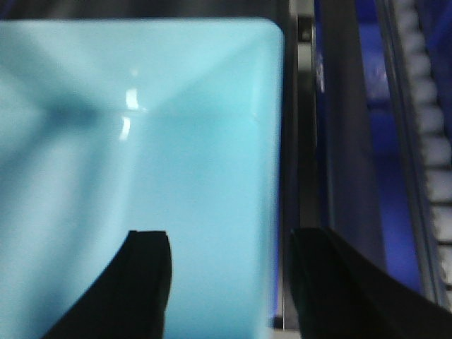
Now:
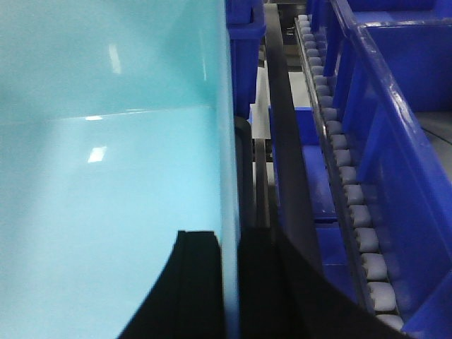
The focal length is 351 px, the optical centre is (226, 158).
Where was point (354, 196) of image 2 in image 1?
[417, 67]
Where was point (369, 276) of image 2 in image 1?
[426, 163]
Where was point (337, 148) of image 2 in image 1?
[399, 7]
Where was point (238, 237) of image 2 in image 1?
on the gripper
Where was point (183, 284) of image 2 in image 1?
on the gripper
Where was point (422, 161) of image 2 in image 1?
out of view
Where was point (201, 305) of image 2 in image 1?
on the gripper
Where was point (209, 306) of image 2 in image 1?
on the gripper
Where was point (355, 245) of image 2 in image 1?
[412, 127]
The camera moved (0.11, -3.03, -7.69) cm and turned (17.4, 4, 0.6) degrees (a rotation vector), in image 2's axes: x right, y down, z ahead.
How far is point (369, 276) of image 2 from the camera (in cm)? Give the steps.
Same point in image 1: (426, 163)
Lens distortion: small
With the camera's turn undone = (426, 163) rotated by (-17.4, -4, -0.6) degrees = (404, 269)
Parallax in x = 404 - 369 = 35 px
Pixels from centre = 404 - 226 = 178 px
Depth = (focal length × move right - pixels from centre × move ahead) / parallax = (351 × 0.11 - 178 × (-7.69)) / 35 = (38.61 - (-1368.82)) / 35 = 1407.43 / 35 = 40.2 cm
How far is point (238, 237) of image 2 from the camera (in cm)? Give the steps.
Same point in image 1: it moves with the camera, so can't triangulate
Estimated depth ≈ 10.7 cm
